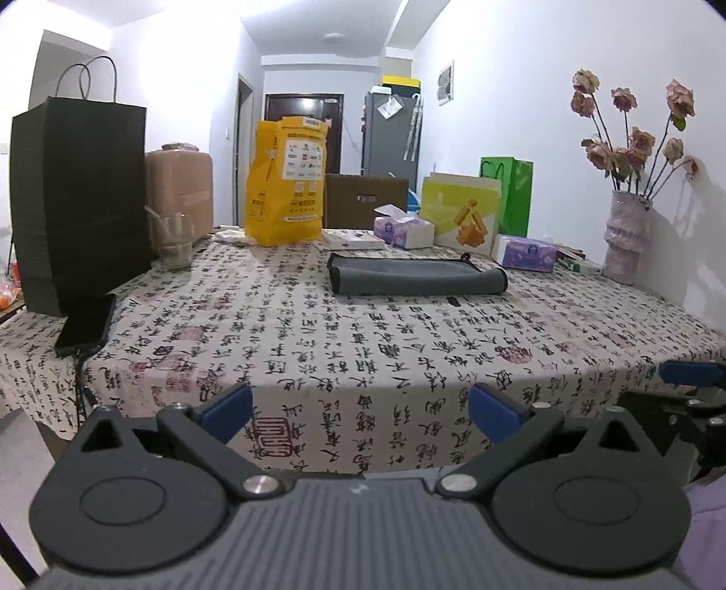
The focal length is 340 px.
Give me the depth of the towel at pixel (415, 277). Roughly is fine.
Approximately 0.52 m.
Distance of the table at pixel (318, 345) from camera < 0.2 m?
No.
How far apart, point to point, are the green bag at pixel (508, 195) and the black paper bag at pixel (77, 200)? Roughly is fine.
Approximately 0.96 m.
The green bag at pixel (508, 195) — depth? Roughly is fine.
Approximately 0.83 m.
